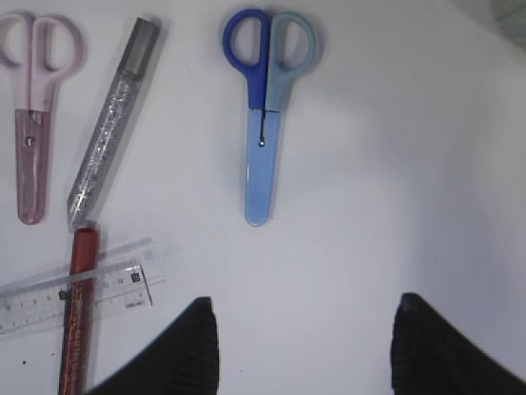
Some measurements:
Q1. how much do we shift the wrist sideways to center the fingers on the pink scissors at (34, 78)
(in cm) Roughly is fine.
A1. 15 centimetres left

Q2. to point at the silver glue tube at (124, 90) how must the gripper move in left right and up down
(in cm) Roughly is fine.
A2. 10 centimetres left; 2 centimetres up

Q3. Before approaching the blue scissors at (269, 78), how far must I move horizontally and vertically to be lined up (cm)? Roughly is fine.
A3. 1 centimetre left; 3 centimetres up

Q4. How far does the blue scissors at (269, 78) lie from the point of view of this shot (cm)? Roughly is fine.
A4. 27 centimetres

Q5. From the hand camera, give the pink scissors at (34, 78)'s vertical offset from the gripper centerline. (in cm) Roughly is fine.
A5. 3 centimetres up

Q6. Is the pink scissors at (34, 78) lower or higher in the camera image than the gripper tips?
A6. higher

